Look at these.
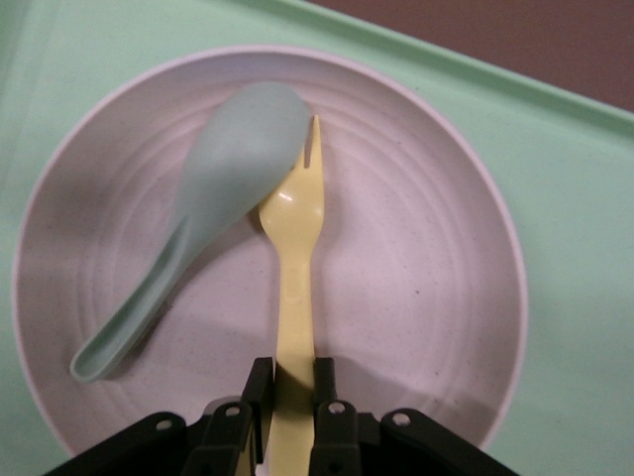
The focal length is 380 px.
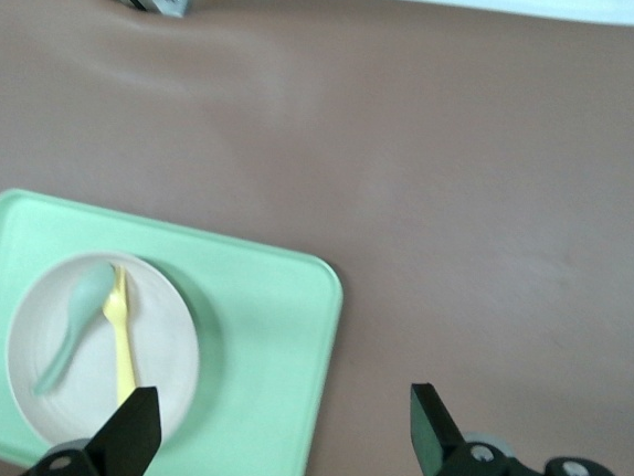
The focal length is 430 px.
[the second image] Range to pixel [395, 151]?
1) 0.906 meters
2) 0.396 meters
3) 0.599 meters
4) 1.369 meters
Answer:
2
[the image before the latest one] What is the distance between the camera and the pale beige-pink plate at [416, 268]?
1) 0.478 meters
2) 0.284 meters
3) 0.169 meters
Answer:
3
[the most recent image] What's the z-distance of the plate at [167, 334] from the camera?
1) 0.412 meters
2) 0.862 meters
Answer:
1
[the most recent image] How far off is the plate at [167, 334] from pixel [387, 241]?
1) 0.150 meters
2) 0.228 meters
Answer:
2
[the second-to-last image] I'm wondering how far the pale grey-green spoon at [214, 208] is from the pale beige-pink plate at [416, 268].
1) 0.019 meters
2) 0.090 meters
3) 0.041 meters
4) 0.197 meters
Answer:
2
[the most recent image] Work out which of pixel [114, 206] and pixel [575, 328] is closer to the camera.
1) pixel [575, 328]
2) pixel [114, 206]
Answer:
1
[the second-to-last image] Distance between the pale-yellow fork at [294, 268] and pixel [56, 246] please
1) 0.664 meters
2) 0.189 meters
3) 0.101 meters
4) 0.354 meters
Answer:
3
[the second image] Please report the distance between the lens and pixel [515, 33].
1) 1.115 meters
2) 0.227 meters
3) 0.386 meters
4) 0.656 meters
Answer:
3
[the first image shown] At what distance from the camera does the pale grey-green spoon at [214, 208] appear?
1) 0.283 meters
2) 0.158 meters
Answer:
2
